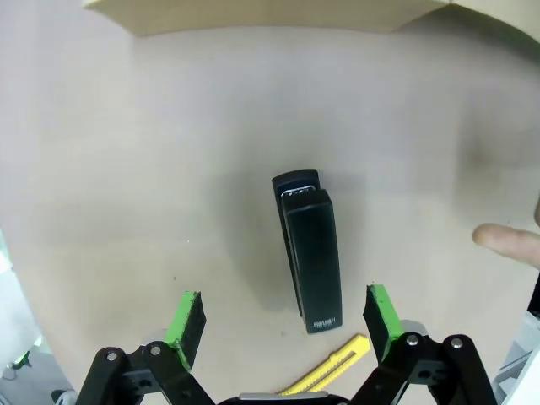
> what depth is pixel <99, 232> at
Around 221 mm.
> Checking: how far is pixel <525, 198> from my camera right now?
I'd say 239 mm.
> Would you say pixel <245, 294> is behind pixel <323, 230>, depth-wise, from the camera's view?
Yes
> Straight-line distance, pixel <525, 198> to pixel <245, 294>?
Just about 296 mm.
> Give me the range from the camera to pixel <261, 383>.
Depth: 279 mm.
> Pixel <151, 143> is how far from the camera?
About 205 mm.
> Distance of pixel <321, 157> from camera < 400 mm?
Yes
